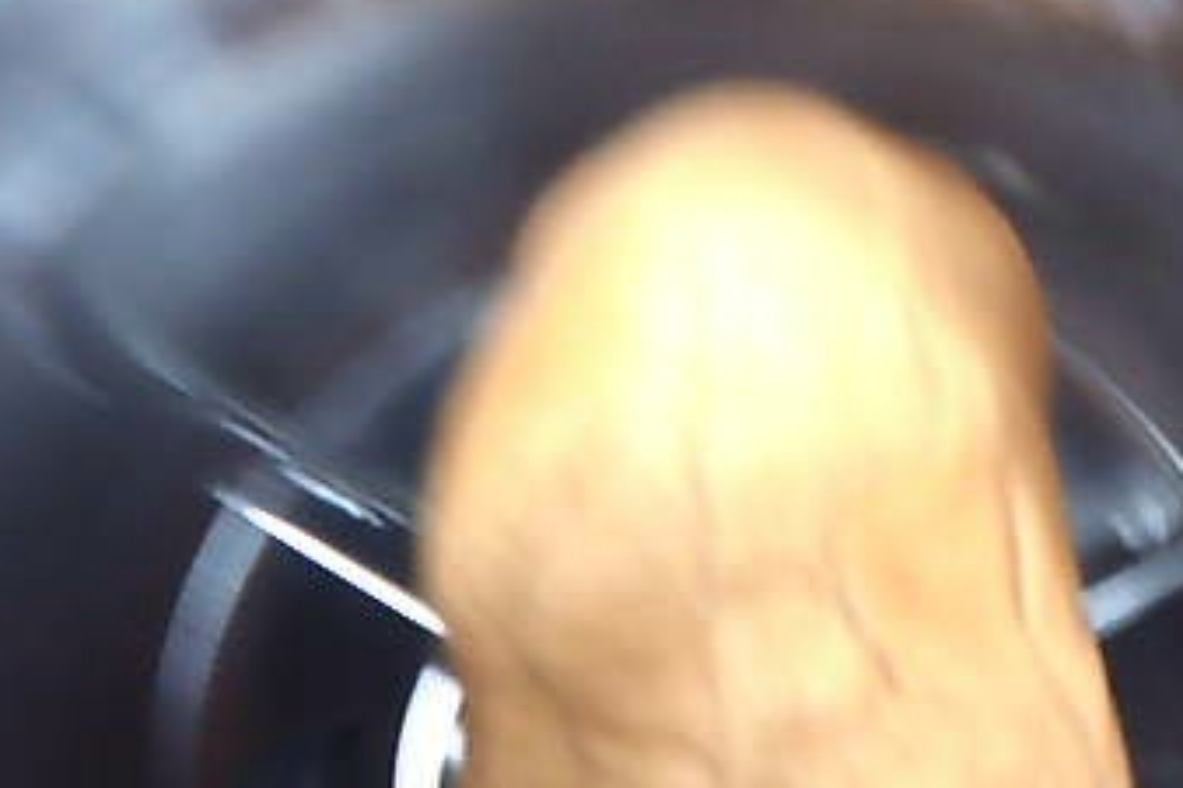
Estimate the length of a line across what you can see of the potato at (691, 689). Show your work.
Physical size ≈ 4.1 cm
Opposite edges: (464, 724), (1091, 630)
Size in the image = √((1091 − 464)² + (724 − 630)²) = 634 px
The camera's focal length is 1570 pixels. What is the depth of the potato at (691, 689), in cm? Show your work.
Distance from the camera = focal length × physical size / size in the image = 1570 × 4.1 / 634 = 10.2 cm
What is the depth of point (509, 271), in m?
0.137
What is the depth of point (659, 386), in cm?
9.6
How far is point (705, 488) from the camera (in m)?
0.095
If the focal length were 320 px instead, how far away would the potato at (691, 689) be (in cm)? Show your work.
Distance from the camera = focal length × physical size / size in the image = 320 × 4.1 / 634 = 2.1 cm
